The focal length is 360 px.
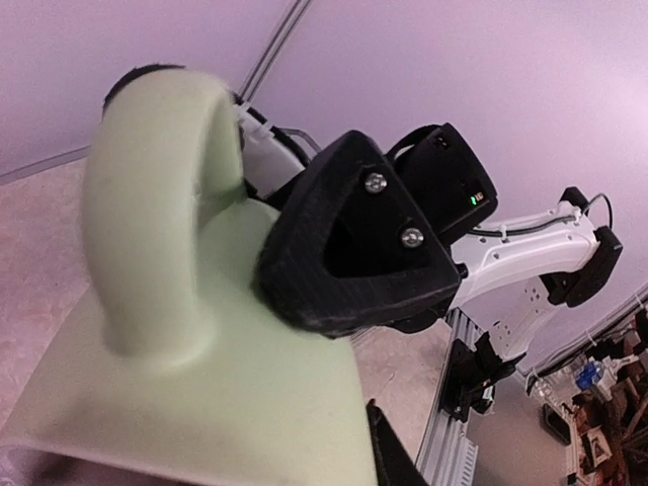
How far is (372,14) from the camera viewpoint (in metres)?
0.640

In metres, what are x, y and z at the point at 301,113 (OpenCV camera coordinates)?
(-0.056, -0.303, 0.799)

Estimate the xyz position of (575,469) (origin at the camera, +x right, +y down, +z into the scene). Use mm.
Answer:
(660, 595, 646)

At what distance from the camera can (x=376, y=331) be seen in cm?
60.7

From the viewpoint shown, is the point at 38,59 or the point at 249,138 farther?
the point at 38,59

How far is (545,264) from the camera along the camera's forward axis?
11.46 inches

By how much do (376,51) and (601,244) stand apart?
57.5cm

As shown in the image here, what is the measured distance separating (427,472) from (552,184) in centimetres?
57.9

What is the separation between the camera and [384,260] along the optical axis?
115mm

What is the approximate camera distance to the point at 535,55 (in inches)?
21.12

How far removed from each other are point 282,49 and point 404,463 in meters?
0.860

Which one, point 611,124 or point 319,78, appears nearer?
point 611,124

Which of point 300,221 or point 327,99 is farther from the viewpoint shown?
point 327,99

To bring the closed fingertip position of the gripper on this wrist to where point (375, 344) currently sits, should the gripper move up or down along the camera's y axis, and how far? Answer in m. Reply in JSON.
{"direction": "down", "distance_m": 0.119}

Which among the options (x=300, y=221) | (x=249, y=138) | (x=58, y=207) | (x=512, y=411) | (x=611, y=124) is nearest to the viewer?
(x=300, y=221)

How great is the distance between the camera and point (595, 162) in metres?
0.558

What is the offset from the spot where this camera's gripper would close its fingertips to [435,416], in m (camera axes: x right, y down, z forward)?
(0.188, 0.244, 0.449)

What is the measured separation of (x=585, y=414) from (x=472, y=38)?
301.4 centimetres

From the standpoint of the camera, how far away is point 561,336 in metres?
0.727

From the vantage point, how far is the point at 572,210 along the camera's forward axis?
1.022 feet

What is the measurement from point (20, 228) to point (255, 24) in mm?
579

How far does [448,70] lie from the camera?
62.4cm

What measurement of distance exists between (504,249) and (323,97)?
61.2cm

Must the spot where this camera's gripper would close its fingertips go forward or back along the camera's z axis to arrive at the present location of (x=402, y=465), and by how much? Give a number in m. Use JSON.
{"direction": "back", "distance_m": 0.031}

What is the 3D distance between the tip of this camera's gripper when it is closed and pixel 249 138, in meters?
0.121

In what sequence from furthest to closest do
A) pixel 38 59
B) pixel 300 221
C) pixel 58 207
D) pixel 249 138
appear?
pixel 58 207 → pixel 38 59 → pixel 249 138 → pixel 300 221

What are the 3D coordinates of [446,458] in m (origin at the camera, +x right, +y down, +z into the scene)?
(0.196, 0.348, 0.487)
